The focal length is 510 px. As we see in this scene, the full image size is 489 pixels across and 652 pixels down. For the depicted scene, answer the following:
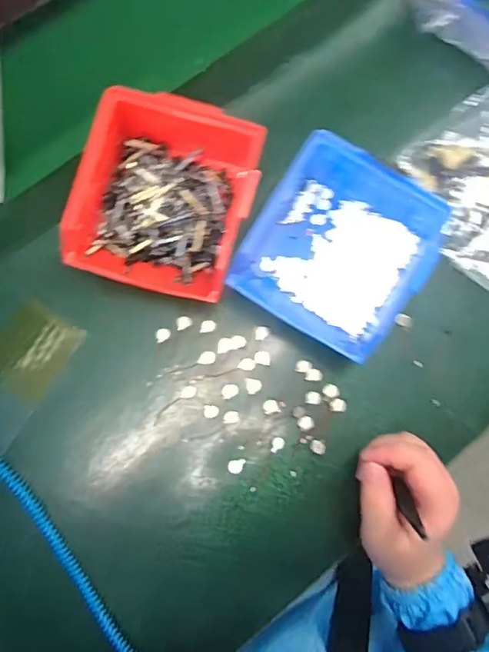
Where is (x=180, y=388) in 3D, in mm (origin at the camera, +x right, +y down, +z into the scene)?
(-52, 50, 413)

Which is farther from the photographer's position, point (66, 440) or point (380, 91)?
point (380, 91)

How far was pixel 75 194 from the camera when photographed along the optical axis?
1.238 feet

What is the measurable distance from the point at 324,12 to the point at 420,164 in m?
0.171

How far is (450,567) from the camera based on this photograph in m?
0.368

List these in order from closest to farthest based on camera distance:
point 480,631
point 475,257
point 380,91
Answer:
point 480,631, point 475,257, point 380,91

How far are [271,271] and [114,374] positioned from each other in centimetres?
15.5

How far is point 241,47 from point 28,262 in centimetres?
26.7

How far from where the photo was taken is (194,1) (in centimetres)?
44.9

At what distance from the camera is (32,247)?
44.0cm

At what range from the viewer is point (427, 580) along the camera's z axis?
35.5 cm

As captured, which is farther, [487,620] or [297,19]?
[297,19]

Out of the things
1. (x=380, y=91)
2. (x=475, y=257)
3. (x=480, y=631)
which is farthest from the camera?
(x=380, y=91)

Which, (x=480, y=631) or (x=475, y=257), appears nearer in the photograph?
(x=480, y=631)

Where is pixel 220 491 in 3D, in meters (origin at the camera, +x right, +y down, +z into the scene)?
(-0.019, 0.128, 0.396)

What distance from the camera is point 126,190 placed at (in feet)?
1.411

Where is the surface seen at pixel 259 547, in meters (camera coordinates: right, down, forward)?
(0.012, 0.170, 0.395)

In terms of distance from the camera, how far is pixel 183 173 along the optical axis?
428mm

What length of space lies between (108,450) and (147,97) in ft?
0.891

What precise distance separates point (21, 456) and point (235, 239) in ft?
0.775

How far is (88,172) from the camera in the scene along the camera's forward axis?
1.250ft

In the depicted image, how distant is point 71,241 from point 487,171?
34.8 cm

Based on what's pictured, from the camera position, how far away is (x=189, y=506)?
0.395 metres
